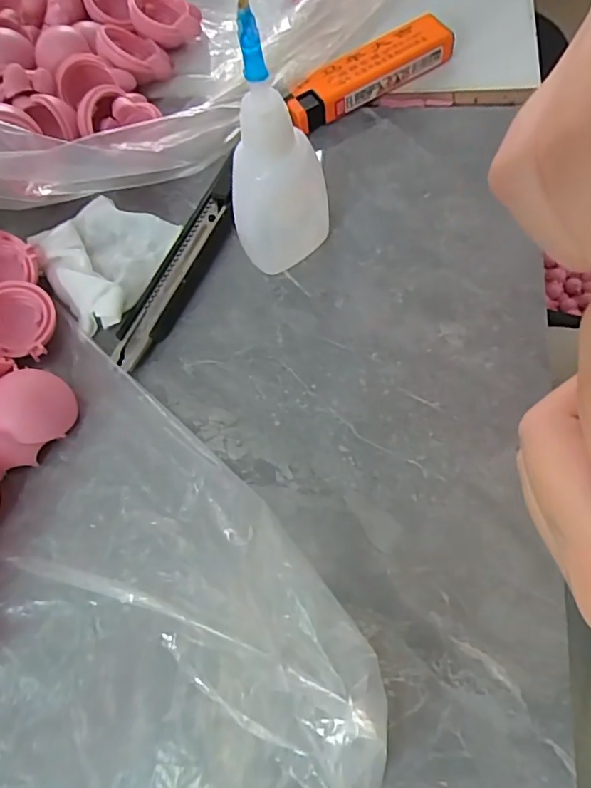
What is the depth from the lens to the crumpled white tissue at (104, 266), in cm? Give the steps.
Opposite edges: (58, 297), (181, 225)
Actual size parallel to the image plane ≈ 5.7 cm
Size in pixels = √((181 − 58)² + (297 − 225)²) = 143 px
Focal length ≈ 520 px
Depth = focal length × actual size ÷ size in pixels = 520 × 5.7 ÷ 143 = 20.7 cm
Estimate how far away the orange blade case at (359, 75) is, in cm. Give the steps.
Opposite edges: (289, 115), (452, 31)
Actual size parallel to the image plane ≈ 8.2 cm
Size in pixels = √((452 − 289)² + (115 − 31)²) = 183 px
Depth = focal length × actual size ÷ size in pixels = 520 × 8.2 ÷ 183 = 23.3 cm
